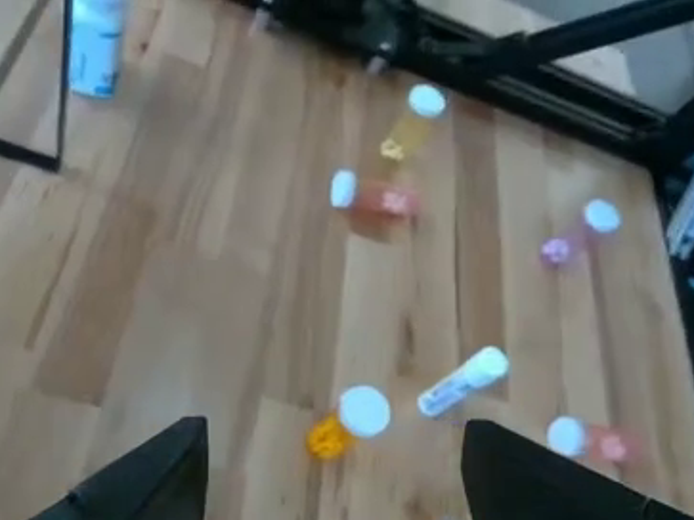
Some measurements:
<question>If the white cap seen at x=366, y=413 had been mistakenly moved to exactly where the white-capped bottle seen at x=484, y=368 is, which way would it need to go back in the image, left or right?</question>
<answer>Left.</answer>
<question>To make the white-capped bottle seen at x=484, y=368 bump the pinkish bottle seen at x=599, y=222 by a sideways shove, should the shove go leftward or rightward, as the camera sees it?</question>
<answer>Rightward.</answer>
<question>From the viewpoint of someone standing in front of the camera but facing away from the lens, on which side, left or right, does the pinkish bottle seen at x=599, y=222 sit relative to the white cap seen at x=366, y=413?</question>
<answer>Right.</answer>
